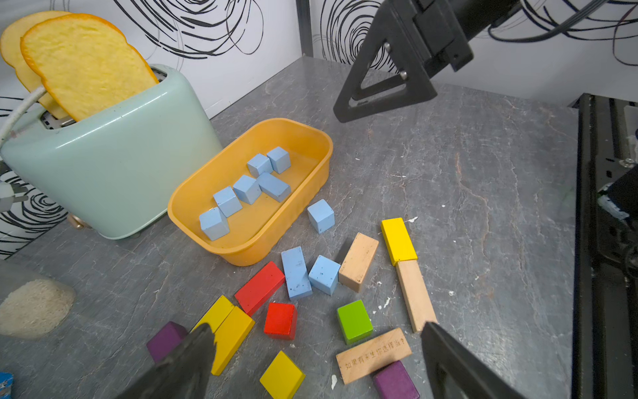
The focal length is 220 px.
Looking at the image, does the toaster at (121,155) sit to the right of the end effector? no
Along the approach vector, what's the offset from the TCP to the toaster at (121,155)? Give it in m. about 0.221 m
